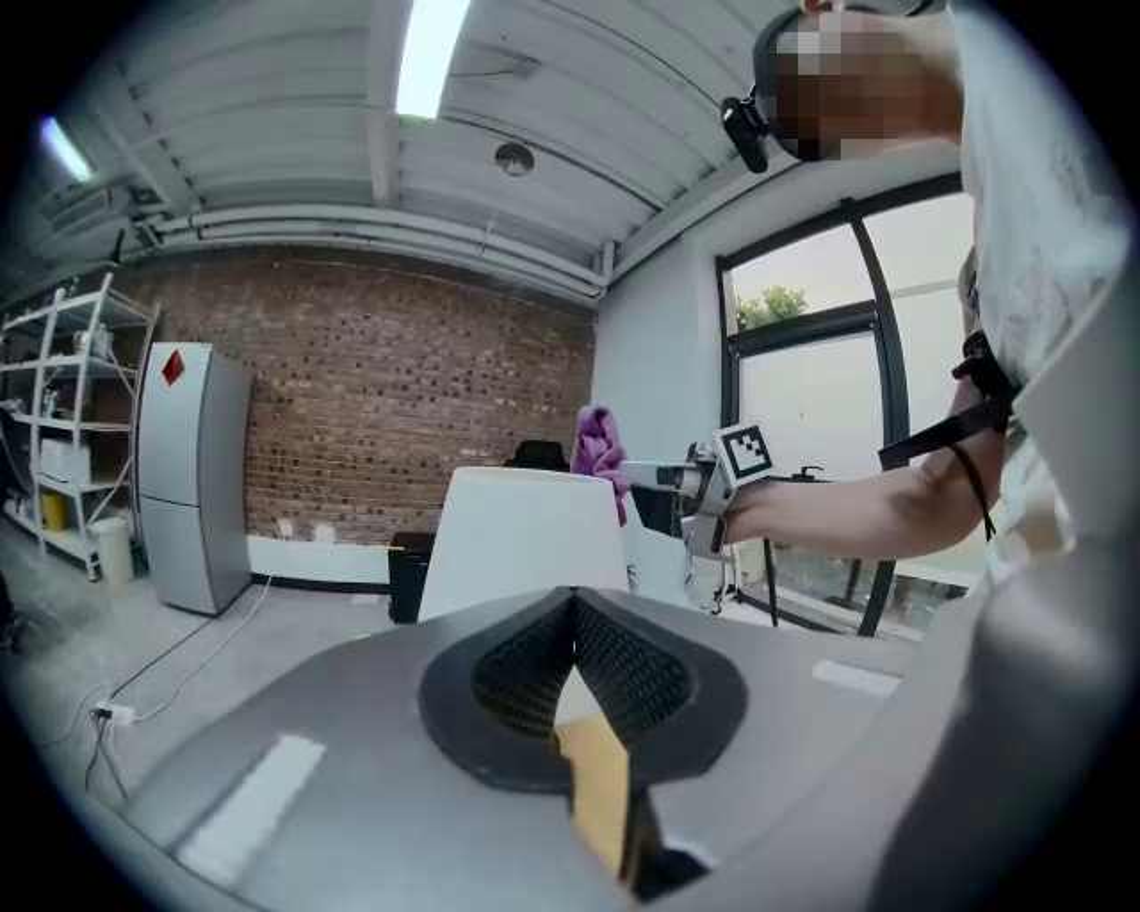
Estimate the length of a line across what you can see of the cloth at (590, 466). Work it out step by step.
Real size ≈ 6.0 cm
Opposite edges: (570, 466), (624, 466)
Size in the image = 624 − 570 = 54 px
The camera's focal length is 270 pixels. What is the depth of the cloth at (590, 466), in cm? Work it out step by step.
Distance = focal length × real size / size in the image = 270 × 6.0 / 54 = 30.0 cm
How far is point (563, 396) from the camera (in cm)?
223.6
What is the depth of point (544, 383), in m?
2.157
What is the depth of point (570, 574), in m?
0.180
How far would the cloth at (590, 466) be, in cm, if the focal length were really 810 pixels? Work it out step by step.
Distance = focal length × real size / size in the image = 810 × 6.0 / 54 = 90.0 cm
